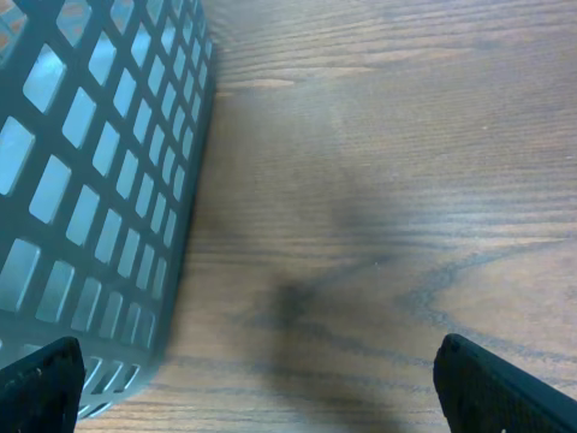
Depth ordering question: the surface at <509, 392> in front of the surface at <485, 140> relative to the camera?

yep

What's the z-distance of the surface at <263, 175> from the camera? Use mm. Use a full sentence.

The range from the camera to the surface at <263, 175> is 330 millimeters.

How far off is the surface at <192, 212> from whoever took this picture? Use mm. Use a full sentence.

The surface at <192, 212> sits 325 millimeters from the camera.

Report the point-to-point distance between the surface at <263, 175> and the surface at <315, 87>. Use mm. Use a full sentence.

The surface at <315, 87> lies at a distance from the surface at <263, 175> of about 101 millimeters.

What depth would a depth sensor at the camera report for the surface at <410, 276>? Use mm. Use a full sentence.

The distance from the camera to the surface at <410, 276> is 274 millimeters.

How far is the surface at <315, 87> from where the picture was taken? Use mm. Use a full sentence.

Looking through the camera, the surface at <315, 87> is about 363 millimeters away.

